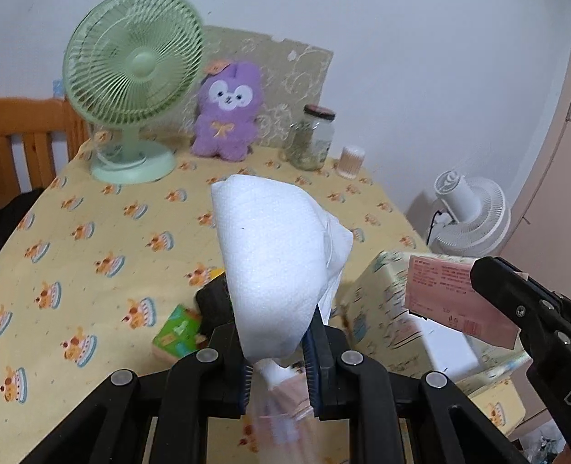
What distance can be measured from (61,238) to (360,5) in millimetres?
766

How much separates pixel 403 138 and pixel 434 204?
32.1cm

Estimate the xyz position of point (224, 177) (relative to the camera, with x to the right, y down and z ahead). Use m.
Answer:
(-0.115, -0.103, 0.514)

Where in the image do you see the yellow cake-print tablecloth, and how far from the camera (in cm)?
[91, 258], 28.3 cm

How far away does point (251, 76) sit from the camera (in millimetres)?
536

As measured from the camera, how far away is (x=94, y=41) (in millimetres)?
229

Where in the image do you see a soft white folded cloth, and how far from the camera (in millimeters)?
[273,263], 90 millimeters

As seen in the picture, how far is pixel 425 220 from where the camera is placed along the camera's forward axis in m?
0.981

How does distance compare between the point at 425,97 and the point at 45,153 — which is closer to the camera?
the point at 45,153

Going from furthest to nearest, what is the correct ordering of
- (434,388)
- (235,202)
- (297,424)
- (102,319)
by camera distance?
(102,319) > (297,424) > (235,202) > (434,388)

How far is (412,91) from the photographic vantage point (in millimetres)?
659

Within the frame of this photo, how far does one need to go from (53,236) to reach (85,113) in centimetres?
17.6

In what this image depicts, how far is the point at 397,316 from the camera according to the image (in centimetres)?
21.6

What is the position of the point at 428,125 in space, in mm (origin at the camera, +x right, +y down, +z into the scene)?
(440, -323, 736)

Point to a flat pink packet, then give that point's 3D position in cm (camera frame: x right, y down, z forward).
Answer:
[451, 299], at (9.1, 3.7, 13.1)

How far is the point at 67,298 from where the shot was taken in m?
0.231

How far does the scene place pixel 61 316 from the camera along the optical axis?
0.212 m

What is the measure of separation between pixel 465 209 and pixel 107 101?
2.908 ft

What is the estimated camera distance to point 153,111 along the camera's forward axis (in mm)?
368

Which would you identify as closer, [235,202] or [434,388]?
[434,388]
